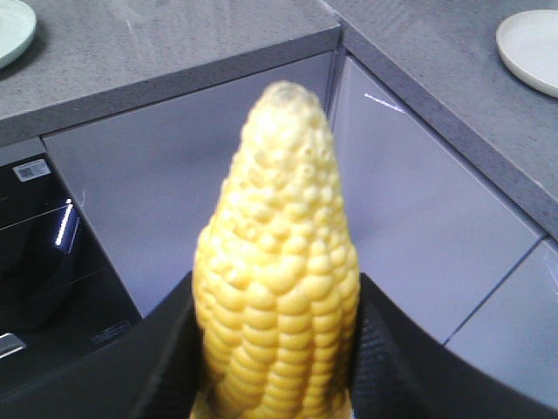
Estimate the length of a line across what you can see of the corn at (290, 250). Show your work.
Actual size ≈ 3.5 cm
Opposite edges: (197, 249), (355, 252)
Size in the image = √((355 - 197)² + (252 - 249)²) = 158 px
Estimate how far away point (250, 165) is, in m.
0.084
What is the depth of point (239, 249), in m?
0.086
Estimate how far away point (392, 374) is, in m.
0.076
